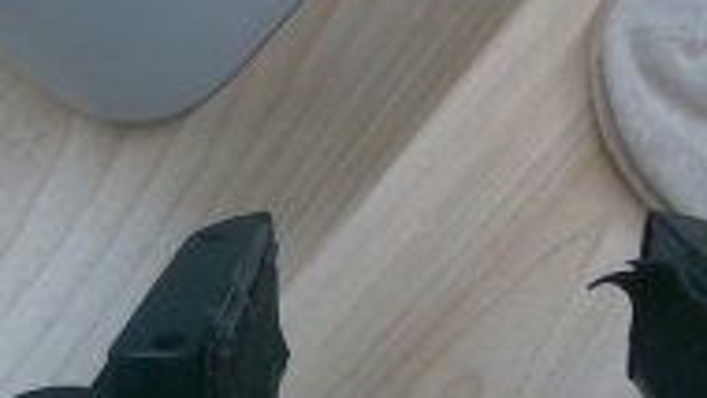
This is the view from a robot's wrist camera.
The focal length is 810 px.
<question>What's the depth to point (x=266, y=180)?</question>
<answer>roughly 203 millimeters</answer>
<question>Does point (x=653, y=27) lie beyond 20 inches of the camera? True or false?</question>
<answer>false</answer>
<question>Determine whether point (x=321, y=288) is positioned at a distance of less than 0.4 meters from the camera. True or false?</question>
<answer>true</answer>
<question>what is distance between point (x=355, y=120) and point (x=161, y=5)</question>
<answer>roughly 62 millimeters</answer>
